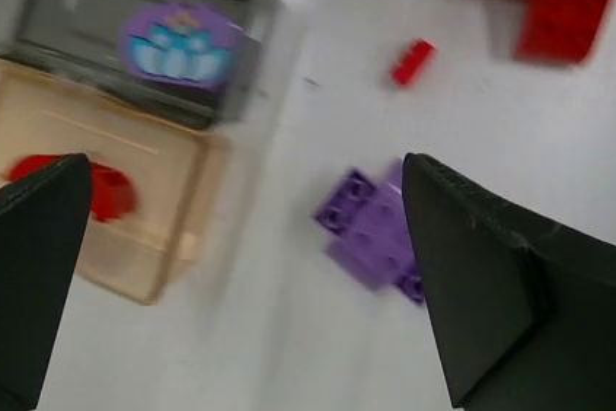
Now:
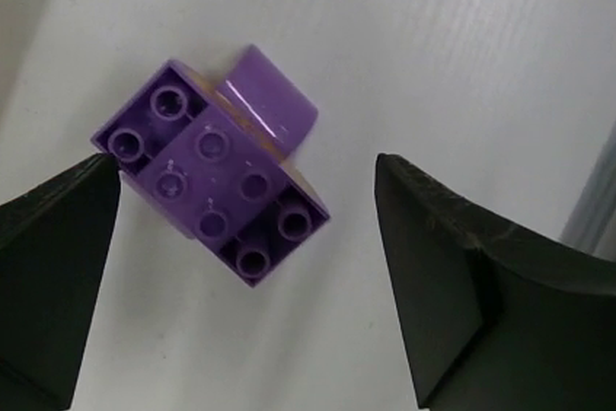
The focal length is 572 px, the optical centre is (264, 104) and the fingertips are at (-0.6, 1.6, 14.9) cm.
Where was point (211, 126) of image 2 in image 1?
[381, 201]
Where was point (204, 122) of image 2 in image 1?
[376, 199]
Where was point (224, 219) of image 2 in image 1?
[396, 260]
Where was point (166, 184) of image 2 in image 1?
[359, 240]
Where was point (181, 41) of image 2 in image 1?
[351, 159]
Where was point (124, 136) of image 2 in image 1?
[331, 212]
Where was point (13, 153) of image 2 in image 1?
[253, 243]
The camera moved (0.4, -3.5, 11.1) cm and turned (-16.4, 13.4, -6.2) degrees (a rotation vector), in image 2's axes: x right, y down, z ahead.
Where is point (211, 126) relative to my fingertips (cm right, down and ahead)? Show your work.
In image 1: (381, 201)
Lens distortion: small
With the camera's turn undone = (381, 201) rotated by (16.4, -13.4, 6.2) degrees = (243, 40)
Parallax in y = 40 - 126 = -86 px
Pixels from centre = 40 - 104 = -64 px
Depth = (focal length * move down - pixels from centre * move ahead) / parallax = (572 * (-3.5) - (-64) * 11.1) / (-86) = (-2002 - (-710.4)) / (-86) = -1291.6 / (-86) = 15.0 cm
Right of the camera = (x - centre x) * depth / focal length = (211 - 264) * 15.0 / 572 = -1.4 cm
Down from the camera = (y - centre y) * depth / focal length = (126 - 104) * 15.0 / 572 = 0.6 cm
From the fingertips = (right, down, depth) - fingertips = (-1.4, 0.6, 15.0) - (-0.6, 1.6, 14.9) = (-0.8, -1.0, 0.1) cm
Between the fingers? maybe
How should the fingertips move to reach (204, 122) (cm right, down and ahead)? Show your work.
In image 1: (376, 199)
Lens distortion: small
With the camera's turn undone = (376, 199) rotated by (16.4, -13.4, 6.2) degrees = (238, 37)
Parallax in y = 37 - 122 = -85 px
Pixels from centre = 37 - 104 = -67 px
Depth = (focal length * move down - pixels from centre * move ahead) / parallax = (572 * (-3.5) - (-67) * 11.1) / (-85) = (-2002 - (-743.7)) / (-85) = -1258.3 / (-85) = 14.8 cm
Right of the camera = (x - centre x) * depth / focal length = (204 - 264) * 14.8 / 572 = -1.6 cm
Down from the camera = (y - centre y) * depth / focal length = (122 - 104) * 14.8 / 572 = 0.5 cm
From the fingertips = (right, down, depth) - fingertips = (-1.6, 0.5, 14.8) - (-0.6, 1.6, 14.9) = (-1.0, -1.1, -0.1) cm
Between the fingers? maybe
